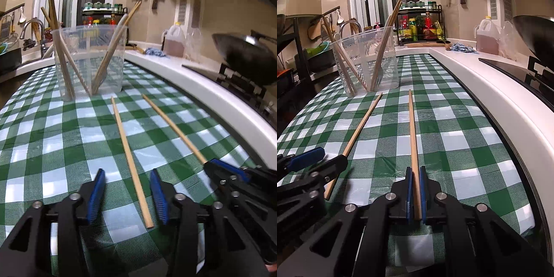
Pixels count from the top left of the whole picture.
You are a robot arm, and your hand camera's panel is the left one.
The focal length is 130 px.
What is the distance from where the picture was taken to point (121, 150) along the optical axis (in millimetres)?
159

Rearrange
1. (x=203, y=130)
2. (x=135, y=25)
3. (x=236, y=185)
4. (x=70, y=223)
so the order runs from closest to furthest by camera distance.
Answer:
(x=70, y=223) < (x=236, y=185) < (x=203, y=130) < (x=135, y=25)

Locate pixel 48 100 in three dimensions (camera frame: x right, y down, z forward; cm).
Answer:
(-19.9, -8.6, 23.3)

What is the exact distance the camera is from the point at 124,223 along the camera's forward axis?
96mm

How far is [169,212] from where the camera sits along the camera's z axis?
0.071 m

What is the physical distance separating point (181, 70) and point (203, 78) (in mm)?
70

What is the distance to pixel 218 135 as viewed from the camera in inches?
8.24

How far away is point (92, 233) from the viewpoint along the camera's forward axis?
3.31 inches

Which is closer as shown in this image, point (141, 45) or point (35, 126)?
point (35, 126)

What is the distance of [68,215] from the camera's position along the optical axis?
5.7 centimetres

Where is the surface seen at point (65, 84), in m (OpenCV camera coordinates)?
(-0.143, -0.109, 0.214)

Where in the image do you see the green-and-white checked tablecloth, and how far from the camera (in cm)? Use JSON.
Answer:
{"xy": [42, 136], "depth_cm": 15.6}

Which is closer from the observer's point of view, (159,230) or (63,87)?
(159,230)

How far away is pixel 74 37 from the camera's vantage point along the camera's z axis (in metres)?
0.161

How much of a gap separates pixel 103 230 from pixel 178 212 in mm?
65

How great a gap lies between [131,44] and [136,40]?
22.5 cm

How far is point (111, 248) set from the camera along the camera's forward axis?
0.077m

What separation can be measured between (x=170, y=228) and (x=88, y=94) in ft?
0.892
